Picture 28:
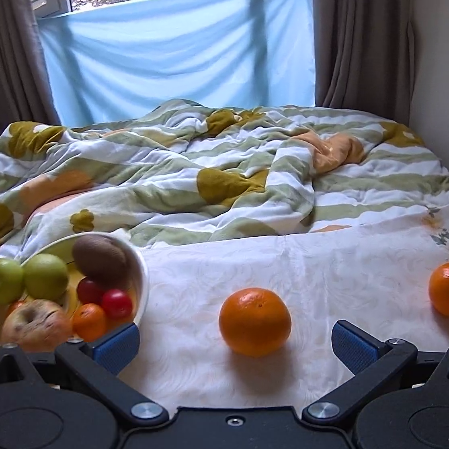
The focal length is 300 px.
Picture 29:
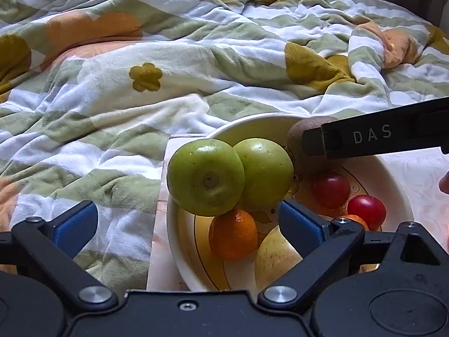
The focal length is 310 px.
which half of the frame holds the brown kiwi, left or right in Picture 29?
Right.
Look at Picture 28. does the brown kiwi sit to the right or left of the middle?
Left.
